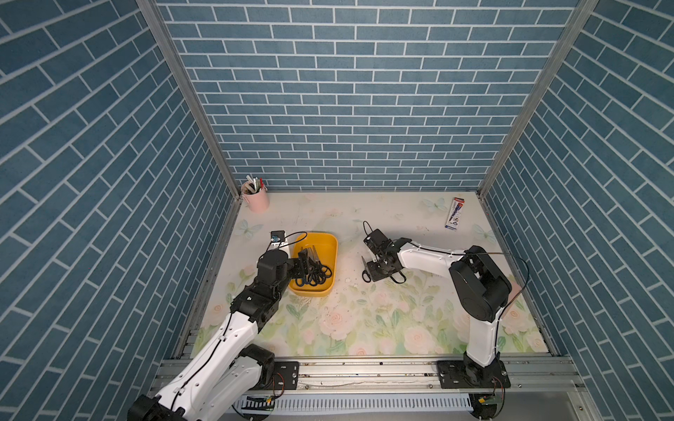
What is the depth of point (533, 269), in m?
0.94
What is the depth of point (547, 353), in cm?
81.1
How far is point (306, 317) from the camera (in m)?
0.87
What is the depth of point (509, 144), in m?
1.05
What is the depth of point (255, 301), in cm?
56.5
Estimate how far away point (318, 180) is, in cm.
122.5
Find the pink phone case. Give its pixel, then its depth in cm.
(515, 287), 91.8 cm
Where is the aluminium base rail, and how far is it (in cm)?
(363, 376), 76.6 cm
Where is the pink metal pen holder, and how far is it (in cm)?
(260, 202), 110.2 cm
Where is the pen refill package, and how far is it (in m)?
(452, 222), 1.105 m
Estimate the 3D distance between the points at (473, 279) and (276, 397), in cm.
62.5
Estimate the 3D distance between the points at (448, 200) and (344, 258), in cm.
57.7
